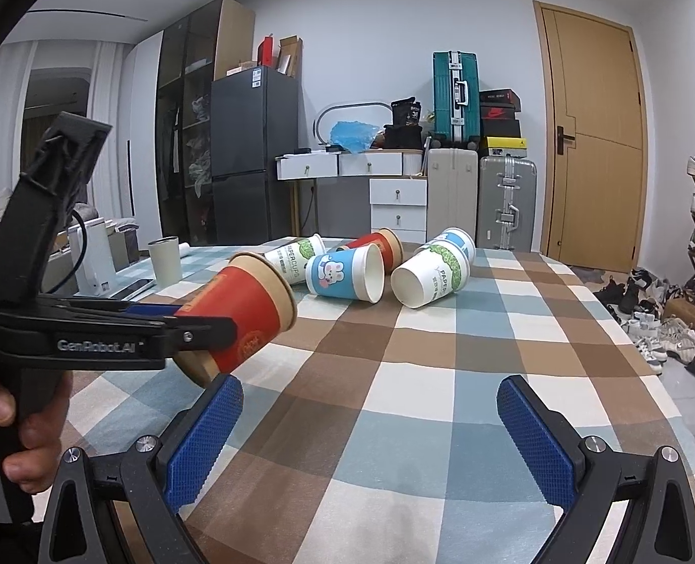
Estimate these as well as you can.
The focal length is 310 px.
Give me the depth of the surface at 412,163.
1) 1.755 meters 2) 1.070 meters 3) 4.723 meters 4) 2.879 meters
1
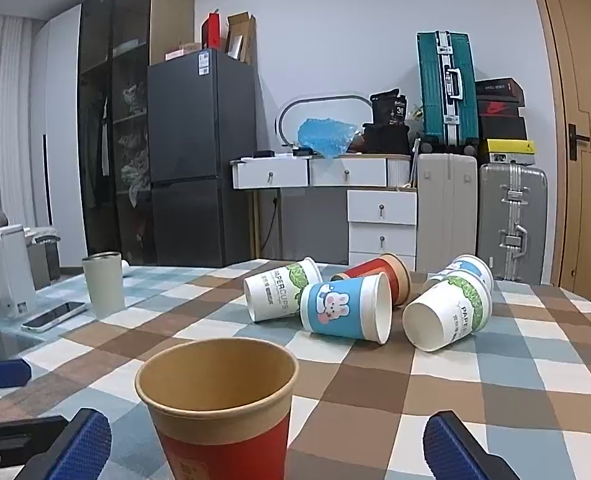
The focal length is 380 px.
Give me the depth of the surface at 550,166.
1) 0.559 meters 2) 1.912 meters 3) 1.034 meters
2
